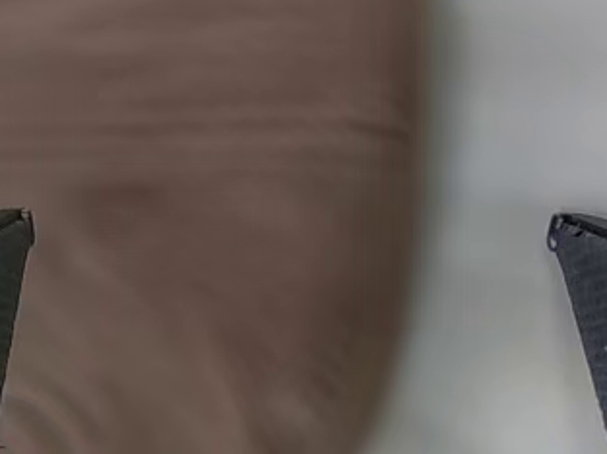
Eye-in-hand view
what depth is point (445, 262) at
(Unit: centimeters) 11.5 cm
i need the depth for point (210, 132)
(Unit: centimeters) 10.8 cm
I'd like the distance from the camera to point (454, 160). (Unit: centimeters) 11.4 cm
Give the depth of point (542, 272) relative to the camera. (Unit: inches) 4.3 in
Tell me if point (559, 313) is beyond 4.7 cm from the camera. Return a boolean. true
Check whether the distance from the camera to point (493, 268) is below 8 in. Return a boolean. true
